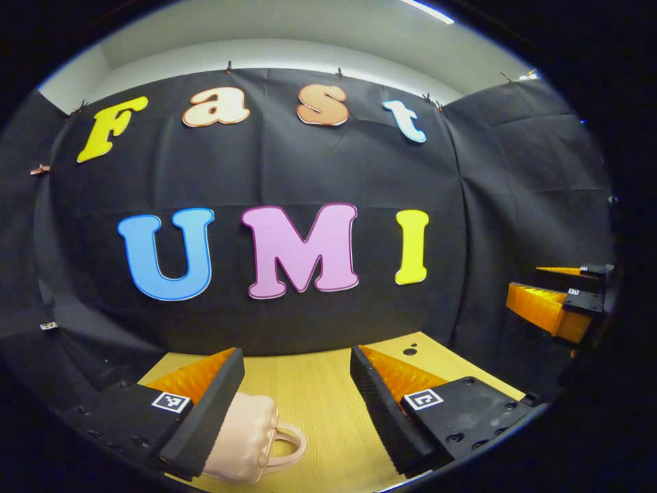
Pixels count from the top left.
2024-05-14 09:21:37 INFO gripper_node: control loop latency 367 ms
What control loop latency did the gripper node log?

The gripper node logged a control loop latency of 367 ms.

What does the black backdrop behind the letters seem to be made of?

Fabric

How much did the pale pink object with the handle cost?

The photo doesn't show its price, so I can't tell.

What's the camera's distance to the wooden table at column 323, row 396, in inches? Roughly is fine. Answer in JSON.

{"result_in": 21}

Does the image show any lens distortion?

Yes, it has a strong fisheye look, with curved lines and dark rounded edges.

Measure the wooden table at column 323, row 396 to pixel column 430, row 339, straight line. (in inches) Roughly is fine. Answer in JSON.

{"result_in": 22}

